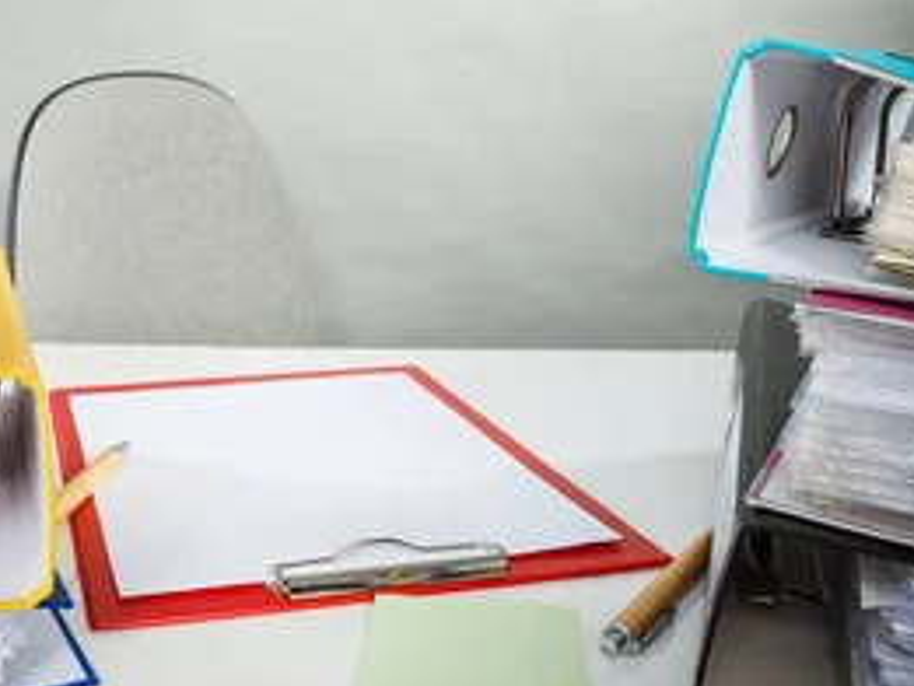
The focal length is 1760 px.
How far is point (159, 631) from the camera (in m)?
0.648
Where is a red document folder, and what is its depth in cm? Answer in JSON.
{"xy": [271, 603], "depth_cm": 67.0}
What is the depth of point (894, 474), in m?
0.559
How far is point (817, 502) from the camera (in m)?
0.564
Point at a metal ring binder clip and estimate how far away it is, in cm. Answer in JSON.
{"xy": [842, 162], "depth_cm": 67.1}
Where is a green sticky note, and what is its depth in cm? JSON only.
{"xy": [474, 656], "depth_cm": 63.3}
